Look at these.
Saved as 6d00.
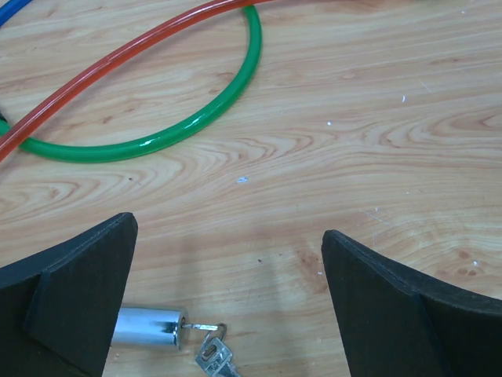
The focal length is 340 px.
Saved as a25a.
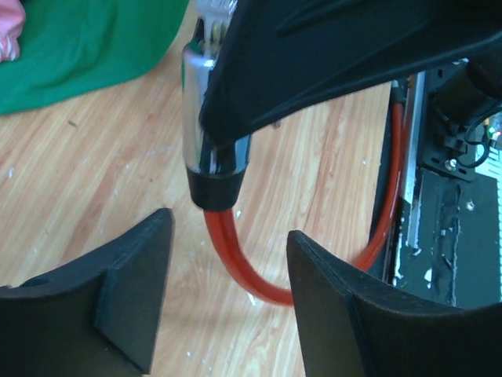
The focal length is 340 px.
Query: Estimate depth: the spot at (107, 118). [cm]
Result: 34.3 centimeters, roughly.
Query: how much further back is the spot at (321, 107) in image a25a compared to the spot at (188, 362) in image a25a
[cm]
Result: Estimated 14.4 centimeters.
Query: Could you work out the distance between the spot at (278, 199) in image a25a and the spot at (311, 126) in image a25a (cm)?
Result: About 10.5 centimeters, straight-line.
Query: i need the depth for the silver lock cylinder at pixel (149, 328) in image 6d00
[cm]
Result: Roughly 18.1 centimeters from the viewpoint.
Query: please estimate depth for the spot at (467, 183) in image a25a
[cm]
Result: Maybe 42.1 centimeters.
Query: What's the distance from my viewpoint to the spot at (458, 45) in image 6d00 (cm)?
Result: Maybe 30.4 centimeters.
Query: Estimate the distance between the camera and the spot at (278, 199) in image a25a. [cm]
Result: The depth is 35.5 centimeters.
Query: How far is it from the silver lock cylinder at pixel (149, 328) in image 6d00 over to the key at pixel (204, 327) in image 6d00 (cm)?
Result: Somewhere around 3.3 centimeters.
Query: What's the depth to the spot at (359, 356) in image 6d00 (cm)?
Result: I'd say 11.3 centimeters.
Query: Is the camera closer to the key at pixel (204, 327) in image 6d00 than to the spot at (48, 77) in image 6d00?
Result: yep
